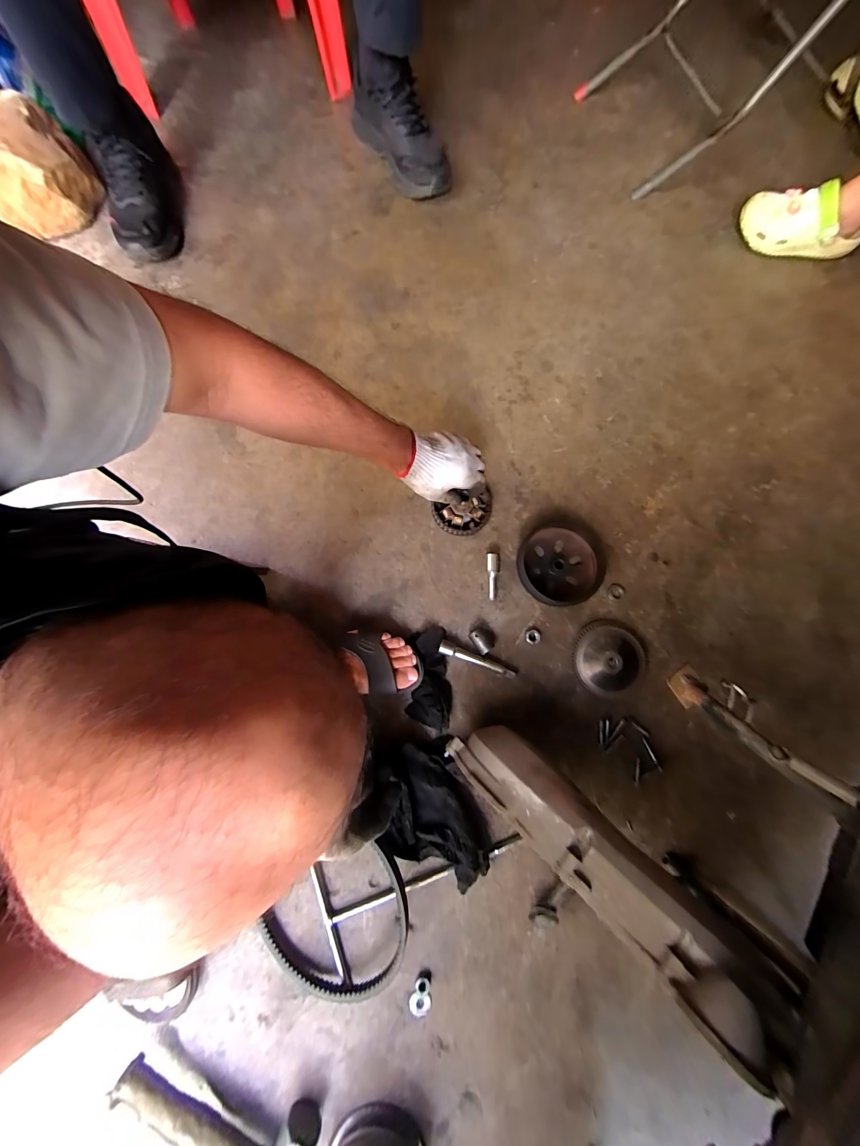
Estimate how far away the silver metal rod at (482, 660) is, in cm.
57.7
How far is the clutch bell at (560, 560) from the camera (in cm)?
60.0
